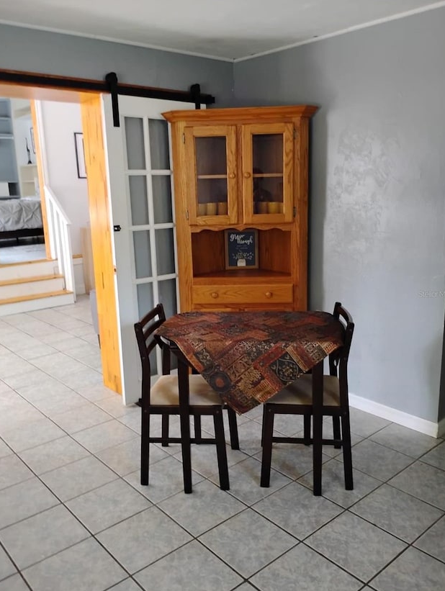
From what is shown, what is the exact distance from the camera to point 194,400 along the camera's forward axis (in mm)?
2492

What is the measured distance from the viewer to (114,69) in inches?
125

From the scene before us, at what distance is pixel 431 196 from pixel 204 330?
1437mm

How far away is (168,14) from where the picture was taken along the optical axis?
2683 millimetres

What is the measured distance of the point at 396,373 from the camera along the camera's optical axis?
3159 mm

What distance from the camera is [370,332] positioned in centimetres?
325

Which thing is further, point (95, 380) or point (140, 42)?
point (95, 380)

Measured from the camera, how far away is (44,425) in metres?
3.28

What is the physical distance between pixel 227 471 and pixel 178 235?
1.60 meters

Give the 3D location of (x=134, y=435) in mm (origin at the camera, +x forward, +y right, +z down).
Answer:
(3106, -529, 843)

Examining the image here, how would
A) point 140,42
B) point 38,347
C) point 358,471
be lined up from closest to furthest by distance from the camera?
point 358,471
point 140,42
point 38,347

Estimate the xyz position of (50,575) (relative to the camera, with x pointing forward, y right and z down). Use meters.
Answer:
(2.01, -0.67, 1.08)

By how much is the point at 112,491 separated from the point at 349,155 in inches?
92.1

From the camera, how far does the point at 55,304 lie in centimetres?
635

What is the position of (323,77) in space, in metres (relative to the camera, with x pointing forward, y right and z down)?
(3.23, 0.63, -1.37)

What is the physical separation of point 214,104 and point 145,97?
25.0 inches

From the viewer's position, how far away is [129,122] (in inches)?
130

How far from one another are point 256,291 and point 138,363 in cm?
95

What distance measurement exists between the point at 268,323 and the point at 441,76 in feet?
5.13

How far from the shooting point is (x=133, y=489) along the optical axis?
255 centimetres

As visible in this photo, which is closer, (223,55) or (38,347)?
(223,55)

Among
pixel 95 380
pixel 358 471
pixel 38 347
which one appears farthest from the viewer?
pixel 38 347
